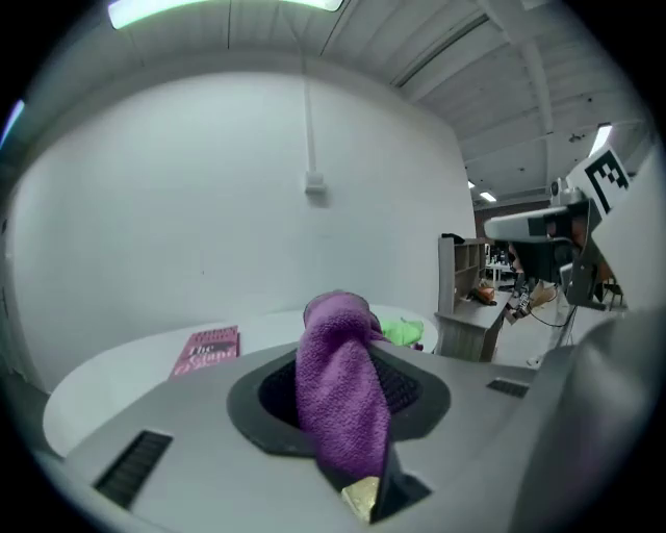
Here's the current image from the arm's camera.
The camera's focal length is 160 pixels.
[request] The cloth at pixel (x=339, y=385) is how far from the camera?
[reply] 7.1 cm
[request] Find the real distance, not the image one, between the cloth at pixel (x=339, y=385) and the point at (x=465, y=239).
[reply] 161.2 cm
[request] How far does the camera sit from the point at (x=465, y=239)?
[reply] 114.6 cm
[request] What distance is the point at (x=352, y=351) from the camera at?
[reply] 8.5 cm
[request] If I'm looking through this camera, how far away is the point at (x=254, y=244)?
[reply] 61.3 cm
